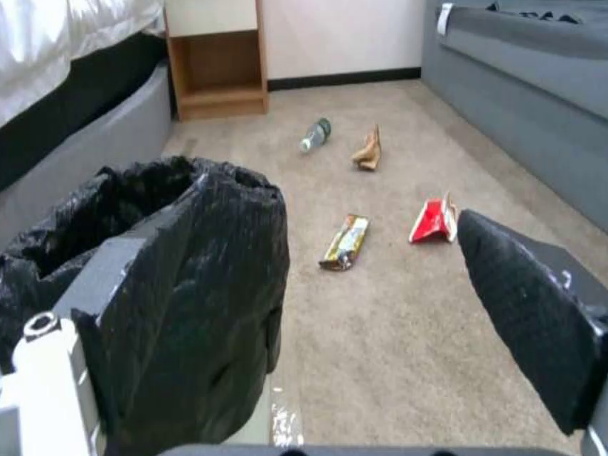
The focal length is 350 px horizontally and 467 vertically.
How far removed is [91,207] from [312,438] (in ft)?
1.189

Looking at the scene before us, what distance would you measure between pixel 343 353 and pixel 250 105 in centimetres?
117.2

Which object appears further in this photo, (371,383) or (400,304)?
(400,304)

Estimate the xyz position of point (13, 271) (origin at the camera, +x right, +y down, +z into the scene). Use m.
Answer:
(-0.218, 0.024, 0.251)

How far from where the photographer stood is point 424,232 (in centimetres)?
78.8

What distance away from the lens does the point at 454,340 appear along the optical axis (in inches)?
23.37

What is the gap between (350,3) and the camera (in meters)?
1.705

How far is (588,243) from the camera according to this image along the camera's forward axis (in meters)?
0.768

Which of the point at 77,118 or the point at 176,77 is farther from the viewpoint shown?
the point at 176,77

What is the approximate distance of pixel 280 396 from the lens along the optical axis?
531 mm

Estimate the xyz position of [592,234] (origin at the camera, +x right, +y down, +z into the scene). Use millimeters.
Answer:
(653, 11, 787)

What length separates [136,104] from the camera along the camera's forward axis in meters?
1.078

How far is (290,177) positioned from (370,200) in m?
0.265

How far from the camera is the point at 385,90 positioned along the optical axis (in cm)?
174.5

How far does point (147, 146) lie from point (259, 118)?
528 mm

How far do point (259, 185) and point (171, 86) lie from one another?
1.340m

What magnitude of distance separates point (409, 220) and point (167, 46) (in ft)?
4.115

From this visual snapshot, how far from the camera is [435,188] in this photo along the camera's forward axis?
3.228 feet

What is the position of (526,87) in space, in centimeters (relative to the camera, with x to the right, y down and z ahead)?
(63.8, -30.1, 98.7)

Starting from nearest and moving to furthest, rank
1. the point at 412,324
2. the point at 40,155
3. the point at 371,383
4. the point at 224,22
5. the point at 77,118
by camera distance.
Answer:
the point at 371,383, the point at 412,324, the point at 40,155, the point at 77,118, the point at 224,22

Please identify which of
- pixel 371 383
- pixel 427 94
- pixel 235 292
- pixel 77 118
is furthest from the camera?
pixel 427 94

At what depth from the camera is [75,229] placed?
1.218 ft

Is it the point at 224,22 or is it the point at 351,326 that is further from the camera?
the point at 224,22
